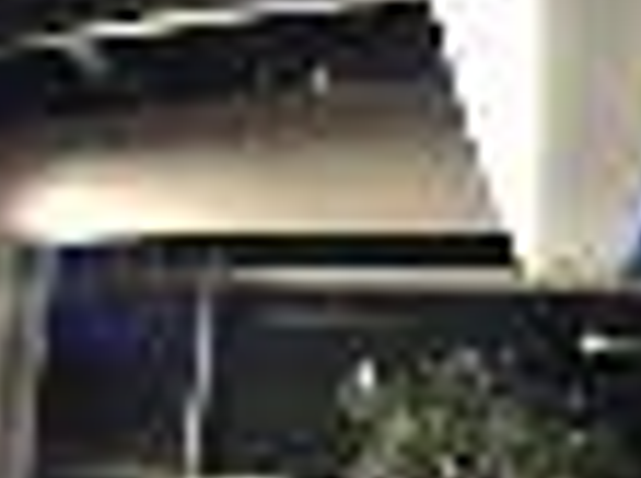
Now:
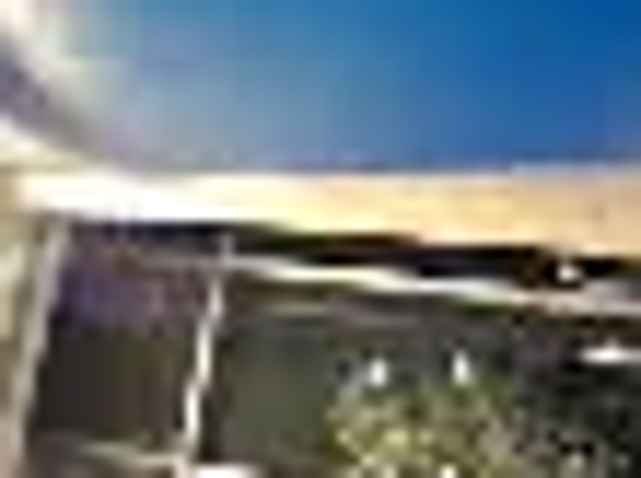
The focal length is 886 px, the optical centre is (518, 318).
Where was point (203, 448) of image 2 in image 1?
[206, 461]
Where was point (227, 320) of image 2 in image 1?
[218, 335]
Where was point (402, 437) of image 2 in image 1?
[409, 427]
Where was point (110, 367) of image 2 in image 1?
[105, 391]
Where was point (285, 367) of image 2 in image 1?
[280, 375]
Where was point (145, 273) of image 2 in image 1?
[133, 296]
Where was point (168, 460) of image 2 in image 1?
[174, 477]
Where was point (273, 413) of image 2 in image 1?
[270, 421]
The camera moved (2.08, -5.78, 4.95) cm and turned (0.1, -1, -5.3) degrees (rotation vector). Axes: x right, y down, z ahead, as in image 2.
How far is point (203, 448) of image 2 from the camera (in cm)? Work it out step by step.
Same point in image 1: (206, 461)
Lens distortion: too large to triangulate
Depth ≈ 333.5 cm
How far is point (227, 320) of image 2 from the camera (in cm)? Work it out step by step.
Same point in image 1: (218, 335)
Lens distortion: too large to triangulate
Depth ≈ 352.9 cm
